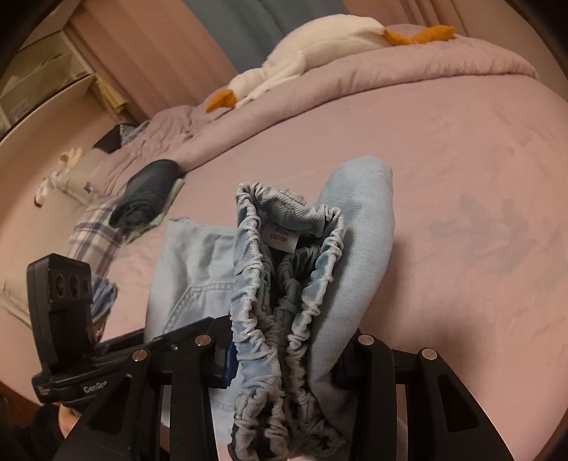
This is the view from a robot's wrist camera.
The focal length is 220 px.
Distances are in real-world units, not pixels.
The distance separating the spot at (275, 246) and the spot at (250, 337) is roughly 4 cm.
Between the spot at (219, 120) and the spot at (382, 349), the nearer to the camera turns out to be the spot at (382, 349).
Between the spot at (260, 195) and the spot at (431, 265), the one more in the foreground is the spot at (260, 195).
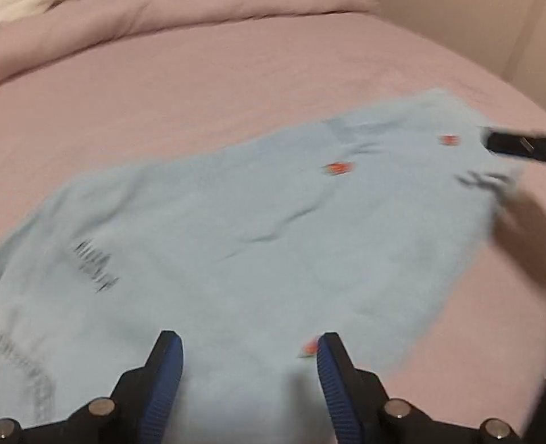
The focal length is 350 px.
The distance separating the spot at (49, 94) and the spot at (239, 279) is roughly 35 cm.
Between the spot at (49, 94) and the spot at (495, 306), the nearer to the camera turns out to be the spot at (495, 306).
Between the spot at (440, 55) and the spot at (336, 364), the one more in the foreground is the spot at (336, 364).
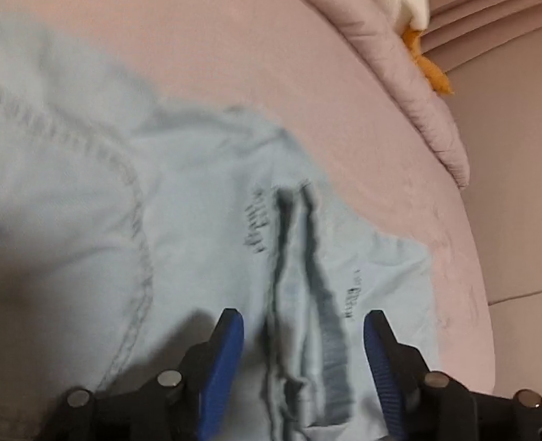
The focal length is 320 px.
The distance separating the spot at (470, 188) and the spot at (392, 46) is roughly 86 cm.
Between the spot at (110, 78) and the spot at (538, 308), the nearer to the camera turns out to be the spot at (110, 78).
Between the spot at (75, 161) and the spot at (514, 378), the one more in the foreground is the spot at (75, 161).
